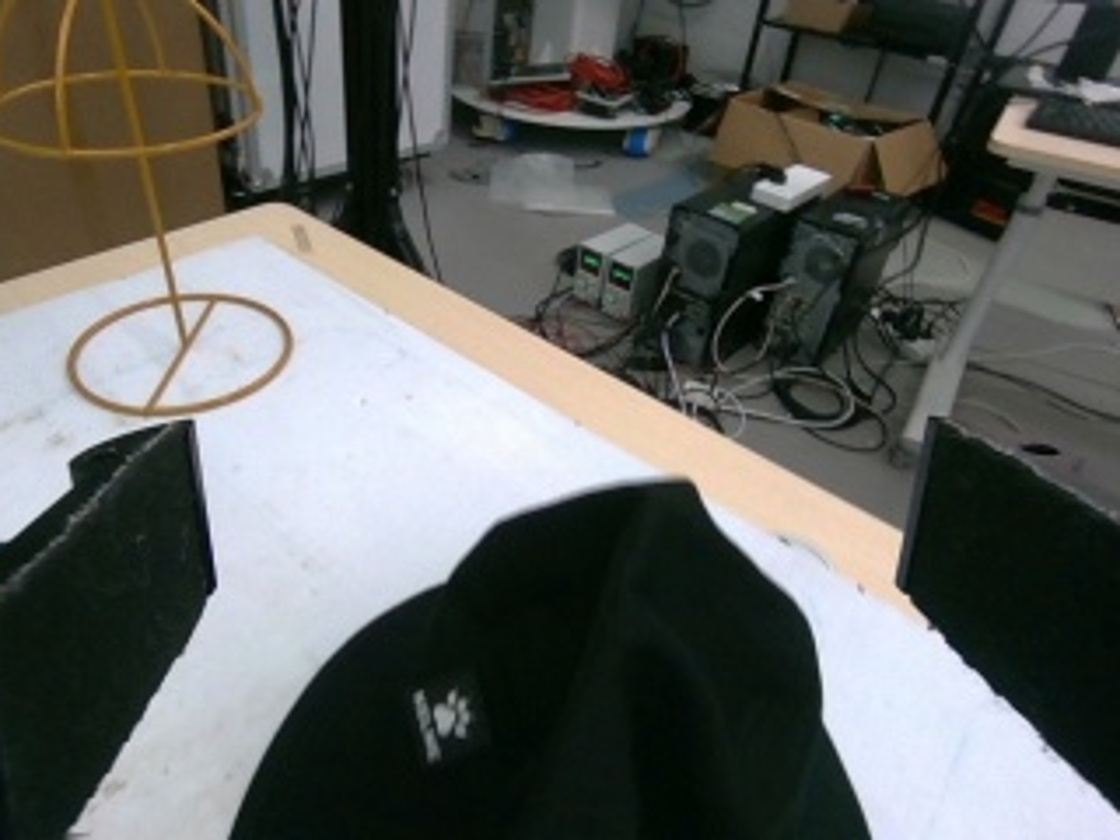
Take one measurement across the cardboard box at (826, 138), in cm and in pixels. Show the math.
True size ≈ 69.7 cm
Edge pixels: (726, 116), (941, 165)
Size in the image = sqrt((941 - 726)^2 + (165 - 116)^2) = 221 px
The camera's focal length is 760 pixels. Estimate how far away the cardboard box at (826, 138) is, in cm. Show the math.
Depth = focal length * true size / size in the image = 760 * 69.7 / 221 = 239.7 cm
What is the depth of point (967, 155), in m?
2.481
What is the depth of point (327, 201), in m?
2.351
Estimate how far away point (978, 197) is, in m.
2.510
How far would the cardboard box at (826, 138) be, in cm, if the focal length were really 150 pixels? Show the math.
Depth = focal length * true size / size in the image = 150 * 69.7 / 221 = 47.3 cm
